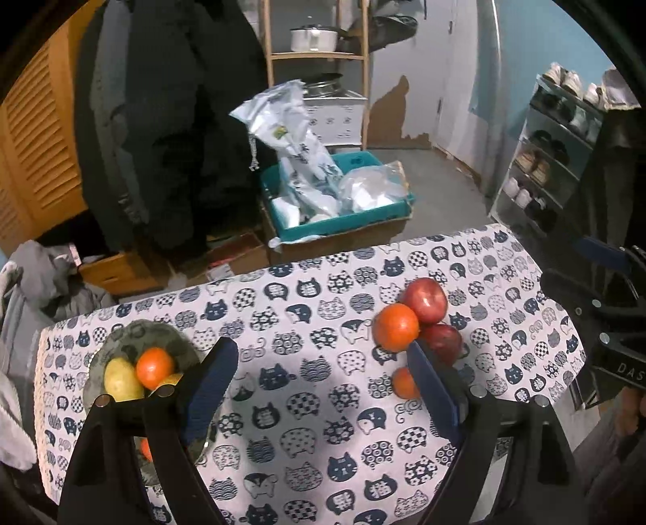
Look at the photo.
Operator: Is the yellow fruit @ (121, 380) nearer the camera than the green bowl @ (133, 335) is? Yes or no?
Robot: yes
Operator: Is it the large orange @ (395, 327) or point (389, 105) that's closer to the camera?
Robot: Comparing how far the large orange @ (395, 327) and point (389, 105) are from the camera, the nearer is the large orange @ (395, 327).
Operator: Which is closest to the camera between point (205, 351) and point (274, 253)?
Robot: Weighing point (205, 351) against point (274, 253) for camera distance, the nearer is point (205, 351).
